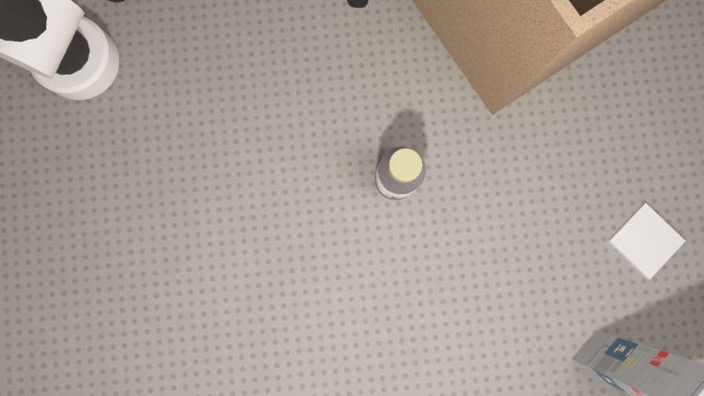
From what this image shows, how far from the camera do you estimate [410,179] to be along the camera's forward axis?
48.9 centimetres

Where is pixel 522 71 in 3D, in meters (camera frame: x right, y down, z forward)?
(0.152, -0.113, 0.479)

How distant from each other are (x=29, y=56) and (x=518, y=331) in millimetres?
547

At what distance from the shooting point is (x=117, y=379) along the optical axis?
1.856 feet

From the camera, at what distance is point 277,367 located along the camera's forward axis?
569mm

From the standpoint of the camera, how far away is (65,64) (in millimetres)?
539

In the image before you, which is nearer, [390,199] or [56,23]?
[56,23]

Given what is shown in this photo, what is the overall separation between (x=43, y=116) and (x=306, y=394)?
417 millimetres

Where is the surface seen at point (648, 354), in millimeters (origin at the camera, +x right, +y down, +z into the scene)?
(259, 137, 468)

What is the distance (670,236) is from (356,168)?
0.348 m

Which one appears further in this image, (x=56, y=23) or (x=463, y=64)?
(x=463, y=64)

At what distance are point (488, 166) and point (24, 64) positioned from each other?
470 mm

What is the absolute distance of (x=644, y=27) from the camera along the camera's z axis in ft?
2.003

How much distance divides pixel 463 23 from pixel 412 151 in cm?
14.5

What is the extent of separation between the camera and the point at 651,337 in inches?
22.70

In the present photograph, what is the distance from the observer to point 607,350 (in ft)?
1.731

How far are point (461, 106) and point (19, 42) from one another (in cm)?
43.6

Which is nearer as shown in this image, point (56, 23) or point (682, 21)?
point (56, 23)

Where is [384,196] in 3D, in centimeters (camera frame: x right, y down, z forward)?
(3.6, -0.1, 58.7)

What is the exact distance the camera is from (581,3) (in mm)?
609

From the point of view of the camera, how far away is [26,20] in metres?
0.456
